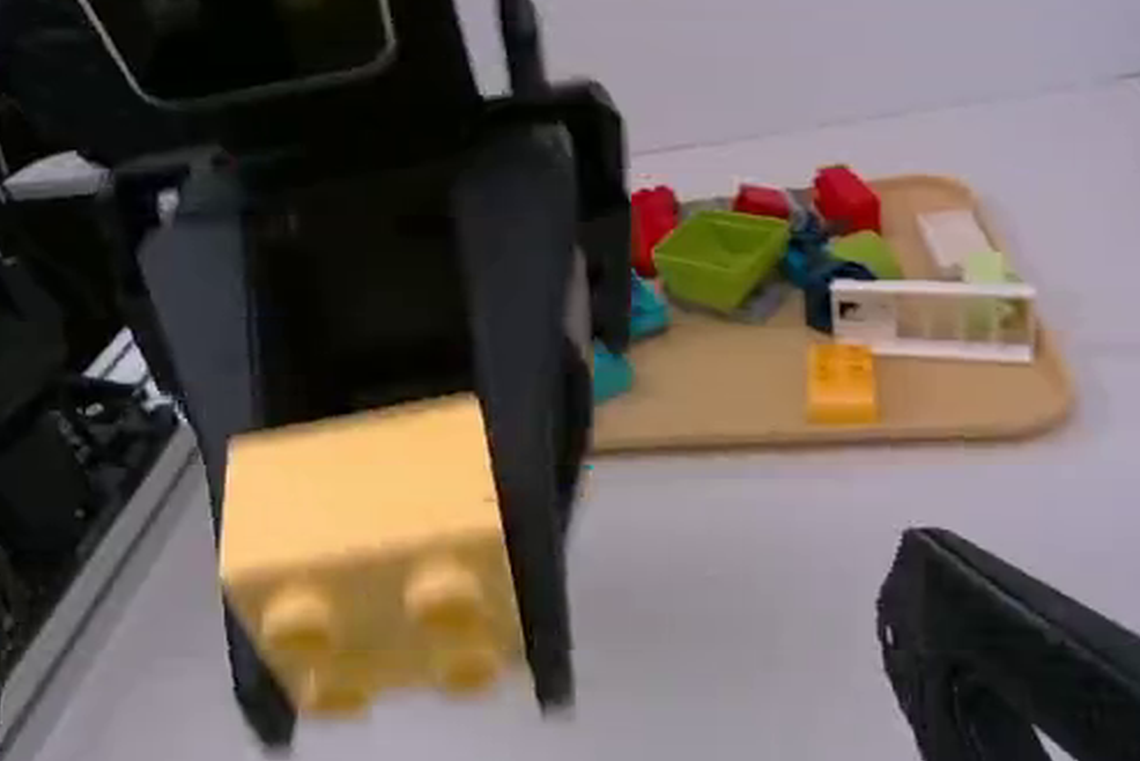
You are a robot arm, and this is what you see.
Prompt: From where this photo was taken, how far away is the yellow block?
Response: 9.7 centimetres

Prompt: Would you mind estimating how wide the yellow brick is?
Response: 3.3 centimetres

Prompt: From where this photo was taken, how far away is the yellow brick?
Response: 46.1 centimetres

